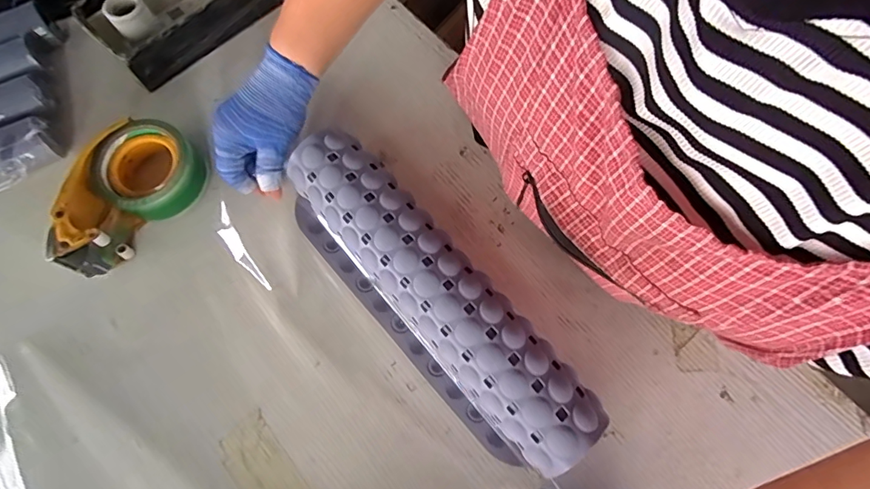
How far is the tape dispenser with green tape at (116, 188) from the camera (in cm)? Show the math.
Endpoints: (46, 259), (184, 136)
True size ≈ 18.6 cm
Size in the image = sqrt((184 - 46)^2 + (259 - 136)^2) = 185 px
Focal length ≈ 450 px
Distance = focal length * true size / size in the image = 450 * 18.6 / 185 = 45.2 cm
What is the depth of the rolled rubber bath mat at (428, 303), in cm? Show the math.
Endpoints: (300, 142), (585, 456)
True size ≈ 39.7 cm
Size in the image = sqrt((585 - 300)^2 + (456 - 142)^2) = 424 px
Distance = focal length * true size / size in the image = 450 * 39.7 / 424 = 42.1 cm
